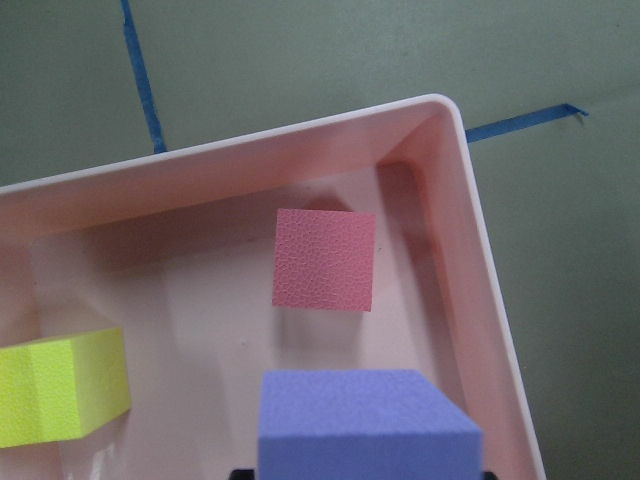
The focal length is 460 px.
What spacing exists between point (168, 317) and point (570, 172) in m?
0.319

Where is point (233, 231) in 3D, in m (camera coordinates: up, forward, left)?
(0.005, 0.351, 0.067)

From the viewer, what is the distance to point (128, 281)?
35.2 cm

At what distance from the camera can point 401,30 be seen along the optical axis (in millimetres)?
359

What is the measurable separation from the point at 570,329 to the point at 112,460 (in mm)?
349

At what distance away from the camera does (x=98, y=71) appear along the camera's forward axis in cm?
36.9

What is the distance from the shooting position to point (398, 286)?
1.117ft

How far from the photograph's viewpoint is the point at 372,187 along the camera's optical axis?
0.348 meters

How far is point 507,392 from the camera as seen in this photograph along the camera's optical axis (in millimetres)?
244

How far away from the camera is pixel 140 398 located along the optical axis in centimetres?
34.4

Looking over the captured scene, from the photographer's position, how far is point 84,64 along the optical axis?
1.214 feet

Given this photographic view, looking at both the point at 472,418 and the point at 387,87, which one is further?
the point at 387,87

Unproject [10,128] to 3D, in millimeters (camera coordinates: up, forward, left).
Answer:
(88, 369, 249)

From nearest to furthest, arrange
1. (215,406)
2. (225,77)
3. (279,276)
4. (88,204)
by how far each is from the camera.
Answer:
(279,276)
(88,204)
(215,406)
(225,77)

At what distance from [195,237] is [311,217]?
0.111 meters

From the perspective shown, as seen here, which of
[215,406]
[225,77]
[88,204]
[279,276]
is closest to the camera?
[279,276]

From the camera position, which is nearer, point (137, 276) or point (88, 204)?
point (88, 204)

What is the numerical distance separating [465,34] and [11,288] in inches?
15.33

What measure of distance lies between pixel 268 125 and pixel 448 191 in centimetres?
15.3

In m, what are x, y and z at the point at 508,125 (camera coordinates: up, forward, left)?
(0.085, 0.349, -0.141)

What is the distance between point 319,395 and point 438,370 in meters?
0.225

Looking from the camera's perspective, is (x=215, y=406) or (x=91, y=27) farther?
(x=91, y=27)

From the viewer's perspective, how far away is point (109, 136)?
14.33 inches
